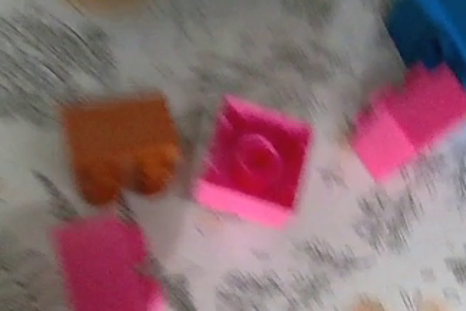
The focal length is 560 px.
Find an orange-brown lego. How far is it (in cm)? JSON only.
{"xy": [122, 140], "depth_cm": 16.2}
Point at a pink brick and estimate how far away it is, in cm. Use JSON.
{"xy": [115, 298], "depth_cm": 15.1}
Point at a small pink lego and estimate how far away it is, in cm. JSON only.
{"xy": [259, 147], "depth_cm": 18.1}
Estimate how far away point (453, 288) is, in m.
0.21
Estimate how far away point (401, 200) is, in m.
0.21
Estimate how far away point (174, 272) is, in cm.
18.8
